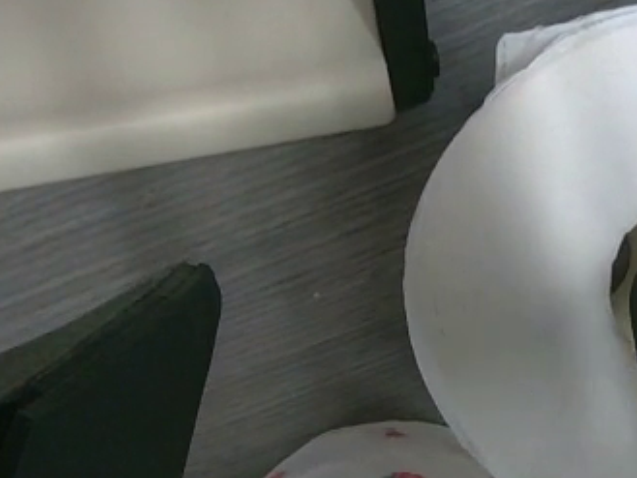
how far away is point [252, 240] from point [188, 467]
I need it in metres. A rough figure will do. 0.08m
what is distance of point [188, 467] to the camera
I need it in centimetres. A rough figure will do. 26cm
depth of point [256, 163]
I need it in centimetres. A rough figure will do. 25cm
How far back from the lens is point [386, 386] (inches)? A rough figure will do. 10in
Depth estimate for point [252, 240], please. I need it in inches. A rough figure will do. 10in
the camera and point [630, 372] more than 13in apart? no
